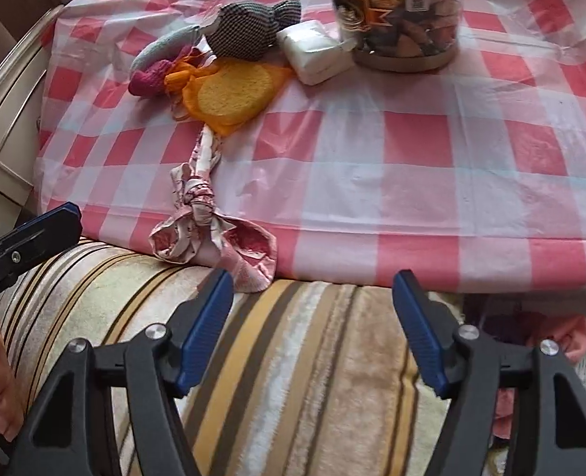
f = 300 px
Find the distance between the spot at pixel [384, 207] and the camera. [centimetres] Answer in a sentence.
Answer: The spot at pixel [384, 207] lies at roughly 20 centimetres from the camera.
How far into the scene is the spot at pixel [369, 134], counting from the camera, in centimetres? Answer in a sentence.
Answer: The spot at pixel [369, 134] appears at a camera distance of 23 centimetres.
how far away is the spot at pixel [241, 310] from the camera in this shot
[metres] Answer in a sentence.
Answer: In camera coordinates, the spot at pixel [241, 310] has a depth of 0.17 metres.
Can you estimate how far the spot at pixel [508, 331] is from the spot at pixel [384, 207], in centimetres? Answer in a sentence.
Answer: The actual distance between the spot at pixel [384, 207] and the spot at pixel [508, 331] is close to 17 centimetres.
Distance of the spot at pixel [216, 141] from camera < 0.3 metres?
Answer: Yes
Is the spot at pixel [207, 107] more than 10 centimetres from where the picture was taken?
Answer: Yes
